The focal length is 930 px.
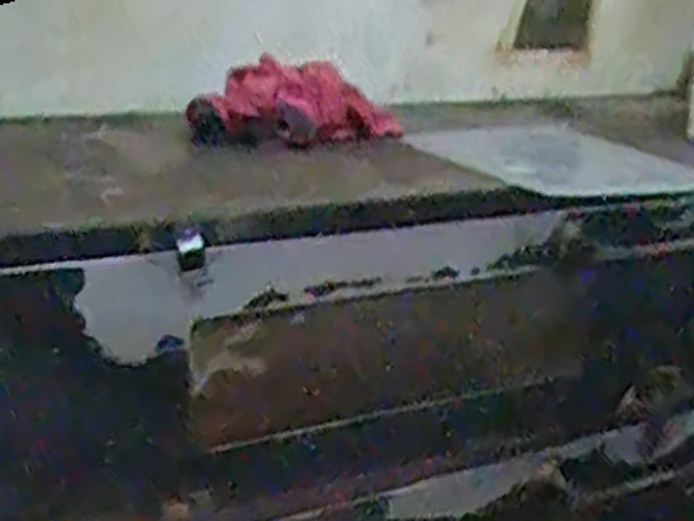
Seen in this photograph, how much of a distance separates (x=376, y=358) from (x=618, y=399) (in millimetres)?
449

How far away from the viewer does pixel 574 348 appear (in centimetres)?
125.8

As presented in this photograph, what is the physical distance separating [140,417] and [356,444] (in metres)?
0.279

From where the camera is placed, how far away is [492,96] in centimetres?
168.0

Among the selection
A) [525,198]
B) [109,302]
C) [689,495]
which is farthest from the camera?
[689,495]

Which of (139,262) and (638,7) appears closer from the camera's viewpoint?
(139,262)

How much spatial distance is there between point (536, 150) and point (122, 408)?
108.0 cm

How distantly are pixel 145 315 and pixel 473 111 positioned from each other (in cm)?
95.4

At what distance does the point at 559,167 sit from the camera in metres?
1.782

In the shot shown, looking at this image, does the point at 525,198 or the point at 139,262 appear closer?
the point at 139,262

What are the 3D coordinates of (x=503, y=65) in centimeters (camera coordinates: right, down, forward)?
(28.0, -34.9, 167.5)

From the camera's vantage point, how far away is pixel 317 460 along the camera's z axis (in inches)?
42.87

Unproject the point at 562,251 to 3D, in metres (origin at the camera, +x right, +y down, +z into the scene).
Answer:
(0.270, -0.011, 1.171)

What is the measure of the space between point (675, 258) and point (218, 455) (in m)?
0.695

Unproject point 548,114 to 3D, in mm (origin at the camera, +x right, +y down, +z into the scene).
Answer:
(376, -273, 1754)

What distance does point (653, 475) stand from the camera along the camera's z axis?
1413 millimetres

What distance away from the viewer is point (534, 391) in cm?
124.4

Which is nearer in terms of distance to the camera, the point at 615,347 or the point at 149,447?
the point at 149,447

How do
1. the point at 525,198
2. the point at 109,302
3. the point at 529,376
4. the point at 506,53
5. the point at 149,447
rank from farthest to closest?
the point at 506,53, the point at 529,376, the point at 525,198, the point at 149,447, the point at 109,302

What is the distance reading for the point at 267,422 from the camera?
1.042 metres

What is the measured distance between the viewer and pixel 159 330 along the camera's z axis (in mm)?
901

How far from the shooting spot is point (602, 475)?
1.376 meters

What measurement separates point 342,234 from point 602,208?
14.64 inches
